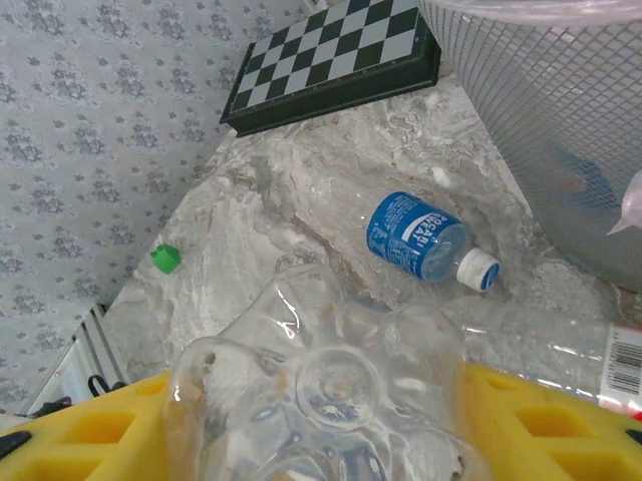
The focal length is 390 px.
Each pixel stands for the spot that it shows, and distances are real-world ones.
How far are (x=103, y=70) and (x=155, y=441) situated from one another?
678 millimetres

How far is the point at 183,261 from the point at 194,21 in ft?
1.315

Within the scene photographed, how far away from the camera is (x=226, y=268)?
551 millimetres

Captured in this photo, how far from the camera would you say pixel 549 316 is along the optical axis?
0.839ft

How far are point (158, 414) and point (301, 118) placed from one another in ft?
1.836

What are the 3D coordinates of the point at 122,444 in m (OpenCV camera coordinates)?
(-0.033, 0.033, 0.063)

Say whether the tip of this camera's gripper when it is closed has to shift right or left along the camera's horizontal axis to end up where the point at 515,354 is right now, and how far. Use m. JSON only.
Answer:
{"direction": "right", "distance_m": 0.125}

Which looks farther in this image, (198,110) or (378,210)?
(198,110)

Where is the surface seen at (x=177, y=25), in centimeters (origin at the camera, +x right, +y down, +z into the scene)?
(-23.8, -35.4, 63.6)

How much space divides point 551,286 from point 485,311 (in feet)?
0.223

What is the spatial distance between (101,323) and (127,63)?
17.39 inches

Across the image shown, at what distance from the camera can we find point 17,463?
2.28 inches

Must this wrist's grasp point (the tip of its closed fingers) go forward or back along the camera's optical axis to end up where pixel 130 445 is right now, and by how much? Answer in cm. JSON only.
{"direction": "back", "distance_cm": 2.9}

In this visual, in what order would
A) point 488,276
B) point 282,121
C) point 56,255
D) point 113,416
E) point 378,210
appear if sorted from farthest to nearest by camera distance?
point 56,255, point 282,121, point 378,210, point 488,276, point 113,416

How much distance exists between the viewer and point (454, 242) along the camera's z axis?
0.321 meters

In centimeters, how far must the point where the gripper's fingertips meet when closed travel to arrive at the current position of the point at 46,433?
5.5

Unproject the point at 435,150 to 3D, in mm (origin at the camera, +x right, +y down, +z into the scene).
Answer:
(124, -99, 427)

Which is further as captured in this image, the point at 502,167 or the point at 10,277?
the point at 10,277

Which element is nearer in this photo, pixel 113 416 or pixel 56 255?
pixel 113 416

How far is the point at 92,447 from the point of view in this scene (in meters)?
0.061

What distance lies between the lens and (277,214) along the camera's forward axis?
1.754ft

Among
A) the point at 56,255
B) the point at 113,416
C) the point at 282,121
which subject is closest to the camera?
the point at 113,416

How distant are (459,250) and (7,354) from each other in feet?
2.498

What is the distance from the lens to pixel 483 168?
386 millimetres

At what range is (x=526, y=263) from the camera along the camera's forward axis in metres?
0.327

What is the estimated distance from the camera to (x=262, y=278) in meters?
0.502

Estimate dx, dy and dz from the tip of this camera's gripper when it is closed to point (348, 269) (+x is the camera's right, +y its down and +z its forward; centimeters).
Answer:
(2.8, -0.5, 33.6)
